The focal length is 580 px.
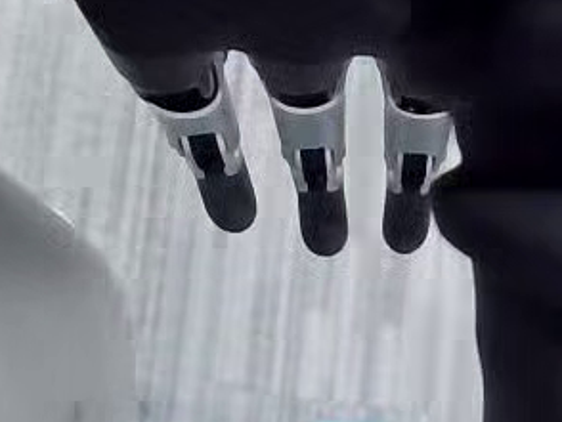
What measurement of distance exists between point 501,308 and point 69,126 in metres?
0.636

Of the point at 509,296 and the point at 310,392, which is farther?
the point at 310,392

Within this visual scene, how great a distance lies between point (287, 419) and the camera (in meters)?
0.639

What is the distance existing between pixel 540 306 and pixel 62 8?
0.691 m

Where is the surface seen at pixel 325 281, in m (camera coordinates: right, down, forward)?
(0.052, 0.083, 0.695)

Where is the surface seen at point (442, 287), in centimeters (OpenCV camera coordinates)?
(21.3, 9.8, 74.9)

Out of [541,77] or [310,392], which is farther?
[310,392]

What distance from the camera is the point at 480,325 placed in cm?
6.4

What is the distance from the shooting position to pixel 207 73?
12.1cm

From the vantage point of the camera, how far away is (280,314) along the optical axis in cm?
66.8

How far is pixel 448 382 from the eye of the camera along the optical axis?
2.352 feet

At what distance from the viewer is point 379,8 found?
0.066m

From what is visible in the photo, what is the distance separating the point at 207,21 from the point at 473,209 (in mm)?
48

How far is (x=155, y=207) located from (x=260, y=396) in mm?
226

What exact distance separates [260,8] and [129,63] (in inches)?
1.49

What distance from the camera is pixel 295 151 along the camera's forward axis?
0.155 m

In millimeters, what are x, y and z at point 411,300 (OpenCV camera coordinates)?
(165, 113, 727)

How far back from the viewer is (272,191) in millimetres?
701

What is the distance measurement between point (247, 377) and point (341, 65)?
22.13 inches

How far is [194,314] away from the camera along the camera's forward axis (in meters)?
0.638
